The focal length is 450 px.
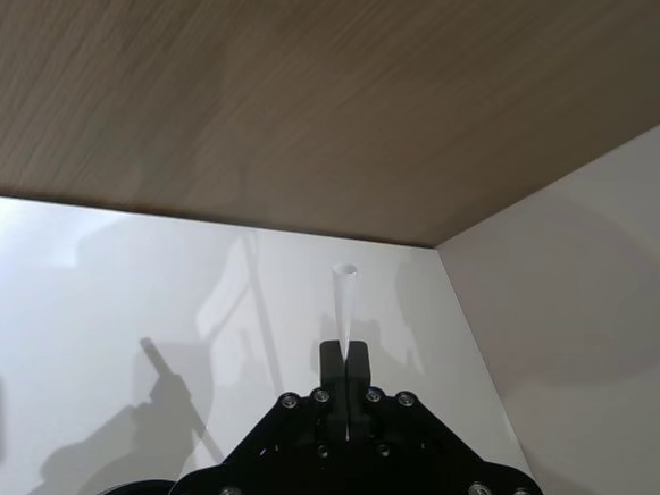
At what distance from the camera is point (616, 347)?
0.548 metres

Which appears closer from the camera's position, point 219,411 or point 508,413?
point 219,411

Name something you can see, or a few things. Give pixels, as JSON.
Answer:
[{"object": "straw", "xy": [344, 305]}]

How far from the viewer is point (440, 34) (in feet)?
0.909

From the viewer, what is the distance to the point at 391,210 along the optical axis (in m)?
0.533

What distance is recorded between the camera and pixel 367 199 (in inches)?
18.88

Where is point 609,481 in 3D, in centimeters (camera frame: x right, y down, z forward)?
(34.4, 28.9, 54.2)

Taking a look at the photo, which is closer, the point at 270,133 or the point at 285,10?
the point at 285,10

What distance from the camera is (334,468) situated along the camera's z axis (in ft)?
0.399

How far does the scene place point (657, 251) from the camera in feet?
1.729

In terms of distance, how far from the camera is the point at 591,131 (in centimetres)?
49.0

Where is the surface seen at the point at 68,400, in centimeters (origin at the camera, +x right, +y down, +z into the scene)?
(-15.2, 8.9, 25.5)

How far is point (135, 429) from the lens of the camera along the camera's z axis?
27.5 cm

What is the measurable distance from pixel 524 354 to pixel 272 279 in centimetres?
40.1

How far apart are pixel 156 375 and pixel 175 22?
219mm

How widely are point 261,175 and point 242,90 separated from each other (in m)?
0.105

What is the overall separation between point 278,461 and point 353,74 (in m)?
0.239

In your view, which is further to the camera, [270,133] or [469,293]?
[469,293]
